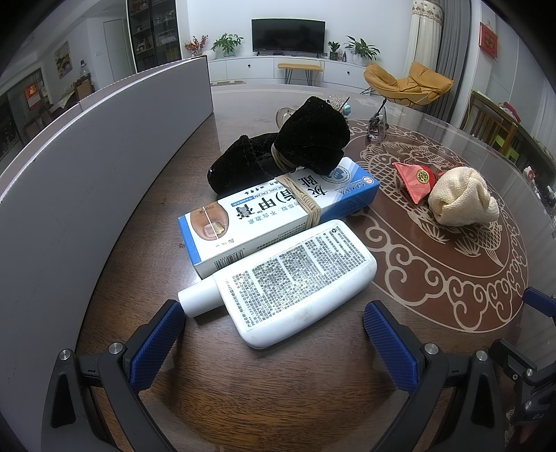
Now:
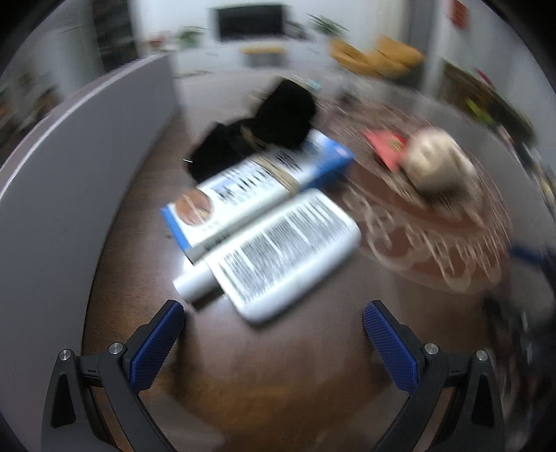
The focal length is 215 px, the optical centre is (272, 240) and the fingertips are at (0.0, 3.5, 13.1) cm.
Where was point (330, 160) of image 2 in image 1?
[355, 186]
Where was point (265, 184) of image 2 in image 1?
[285, 205]
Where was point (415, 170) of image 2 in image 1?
[439, 203]
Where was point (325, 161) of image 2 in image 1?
[350, 187]
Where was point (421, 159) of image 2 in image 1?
[446, 192]
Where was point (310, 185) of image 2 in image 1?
[332, 212]
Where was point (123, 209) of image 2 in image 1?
[140, 210]
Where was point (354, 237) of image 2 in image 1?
[370, 269]
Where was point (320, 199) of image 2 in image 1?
[340, 226]
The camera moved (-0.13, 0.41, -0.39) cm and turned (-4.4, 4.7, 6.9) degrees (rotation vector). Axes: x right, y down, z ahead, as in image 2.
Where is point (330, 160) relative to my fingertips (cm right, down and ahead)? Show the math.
Match in image 1: (355, 186)
Lens distortion: small
Corrected for the turn = (355, 186) rotated by (4.4, -4.7, -6.9) degrees = (329, 161)
Shift in x = 329 - 330 = -1 px, too small to triangulate
Depth by eye: about 15.3 cm
Right of the camera: about 4.5 cm
Down from the camera: about -6.2 cm
Offset = (right, down, depth) - fingertips = (4.5, -6.2, 15.3) - (0.0, 3.5, 13.1) = (4.5, -9.7, 2.2) cm
Between the fingers? no
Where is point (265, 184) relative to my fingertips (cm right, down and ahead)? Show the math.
Match in image 1: (285, 205)
Lens distortion: small
Corrected for the turn = (285, 205) rotated by (4.4, -4.7, -6.9) degrees = (262, 188)
Shift in y = 188 - 184 = 4 px, too small to triangulate
Depth by eye: about 13.9 cm
Right of the camera = (x - centre x) * depth / focal length = (265 - 272) * 13.9 / 215 = -0.5 cm
Down from the camera = (y - centre y) * depth / focal length = (184 - 240) * 13.9 / 215 = -3.6 cm
Offset = (right, down, depth) - fingertips = (-0.5, -3.6, 13.9) - (0.0, 3.5, 13.1) = (-0.5, -7.1, 0.8) cm
Between the fingers? no
